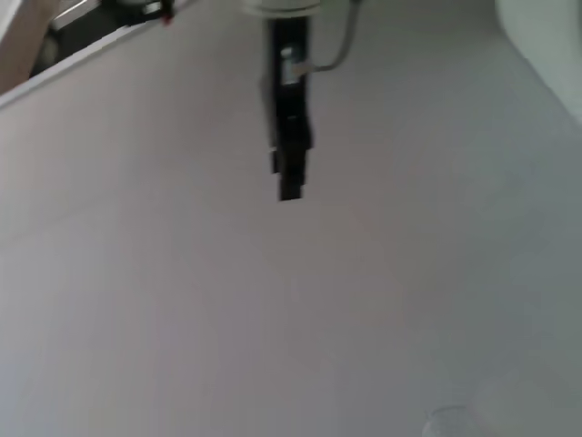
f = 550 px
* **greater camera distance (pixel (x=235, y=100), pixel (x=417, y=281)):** pixel (x=235, y=100)
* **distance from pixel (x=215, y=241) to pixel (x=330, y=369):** 0.166 metres
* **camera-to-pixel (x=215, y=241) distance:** 0.534 metres
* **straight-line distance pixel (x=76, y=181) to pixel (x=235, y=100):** 0.202 metres
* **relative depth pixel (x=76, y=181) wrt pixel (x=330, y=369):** 0.170 metres
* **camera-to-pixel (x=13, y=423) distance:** 0.534 metres
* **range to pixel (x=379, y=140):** 0.515 metres
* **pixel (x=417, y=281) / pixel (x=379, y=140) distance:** 0.140 metres
